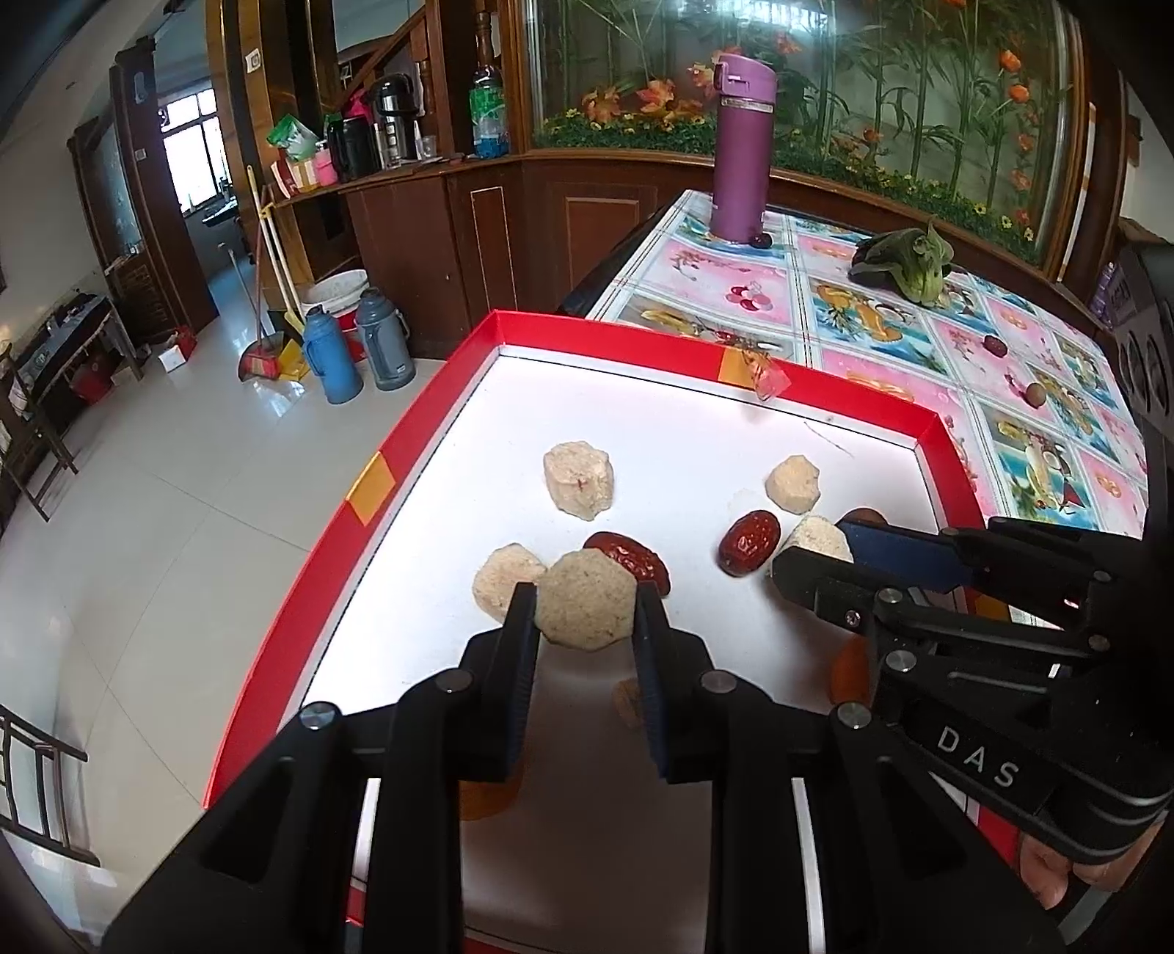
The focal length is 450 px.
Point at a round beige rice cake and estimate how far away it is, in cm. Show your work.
Pixel: (585, 594)
Edges: (581, 649), (590, 549)
Size in the image = √((590 - 581)² + (649 - 549)²) = 100 px
Actual size ≈ 2.3 cm
Depth = focal length × actual size / size in the image = 450 × 2.3 / 100 = 10.3 cm
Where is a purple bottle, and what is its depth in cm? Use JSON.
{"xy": [756, 117], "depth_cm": 31.5}
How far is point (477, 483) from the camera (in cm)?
18.4
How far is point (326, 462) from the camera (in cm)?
126.4
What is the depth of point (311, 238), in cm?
141.1
